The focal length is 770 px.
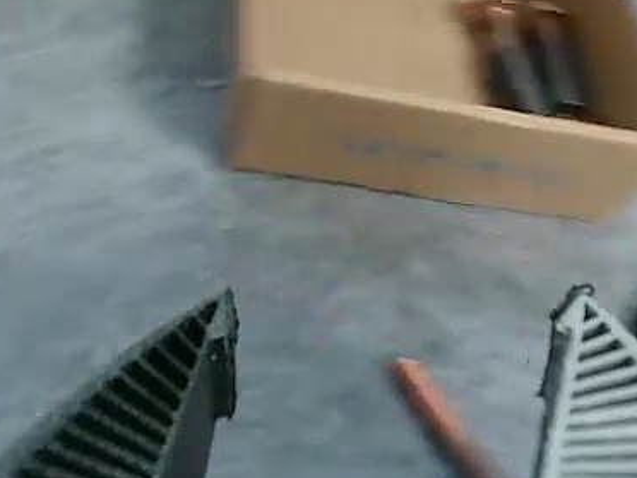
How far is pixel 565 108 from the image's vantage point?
319mm

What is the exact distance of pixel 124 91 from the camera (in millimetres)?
287

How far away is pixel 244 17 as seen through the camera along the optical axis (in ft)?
0.844

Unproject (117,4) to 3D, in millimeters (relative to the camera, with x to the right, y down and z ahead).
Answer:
(-82, -95, 308)

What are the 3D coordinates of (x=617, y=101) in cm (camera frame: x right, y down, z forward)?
(11.8, -5.4, 31.1)

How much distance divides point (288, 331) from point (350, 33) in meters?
0.139

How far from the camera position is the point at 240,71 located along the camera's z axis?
25.2cm

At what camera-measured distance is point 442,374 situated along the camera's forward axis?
264mm

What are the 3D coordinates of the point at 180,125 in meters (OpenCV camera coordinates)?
(-0.052, -0.042, 0.286)

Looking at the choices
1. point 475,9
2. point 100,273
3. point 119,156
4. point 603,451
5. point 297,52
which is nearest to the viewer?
point 603,451

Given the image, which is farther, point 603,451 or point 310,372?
point 310,372

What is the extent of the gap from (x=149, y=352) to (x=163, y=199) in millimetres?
161

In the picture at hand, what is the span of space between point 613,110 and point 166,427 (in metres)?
0.261

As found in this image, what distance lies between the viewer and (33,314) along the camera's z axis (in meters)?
0.238

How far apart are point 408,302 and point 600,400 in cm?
17.3

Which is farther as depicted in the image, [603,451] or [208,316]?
[208,316]

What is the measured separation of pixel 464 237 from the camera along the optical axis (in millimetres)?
293

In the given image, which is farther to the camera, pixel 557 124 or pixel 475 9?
pixel 475 9

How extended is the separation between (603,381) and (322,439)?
0.149 meters

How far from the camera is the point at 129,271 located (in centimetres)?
25.3

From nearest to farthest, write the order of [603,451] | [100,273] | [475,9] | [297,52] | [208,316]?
[603,451], [208,316], [100,273], [297,52], [475,9]

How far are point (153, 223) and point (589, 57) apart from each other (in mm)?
197

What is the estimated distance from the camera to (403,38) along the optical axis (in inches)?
13.08
